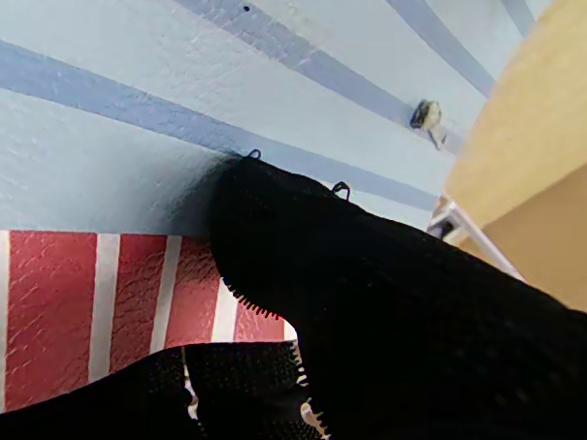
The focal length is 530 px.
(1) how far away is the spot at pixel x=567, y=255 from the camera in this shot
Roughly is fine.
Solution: 47 centimeters
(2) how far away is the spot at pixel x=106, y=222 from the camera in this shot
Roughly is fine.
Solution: 9 centimeters
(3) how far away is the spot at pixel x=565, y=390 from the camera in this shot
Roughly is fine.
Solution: 6 centimeters
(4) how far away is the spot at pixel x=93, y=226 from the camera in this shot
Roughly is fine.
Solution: 8 centimeters
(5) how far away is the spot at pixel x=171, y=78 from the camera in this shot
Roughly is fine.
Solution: 9 centimeters
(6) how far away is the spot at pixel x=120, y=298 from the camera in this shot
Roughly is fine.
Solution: 9 centimeters
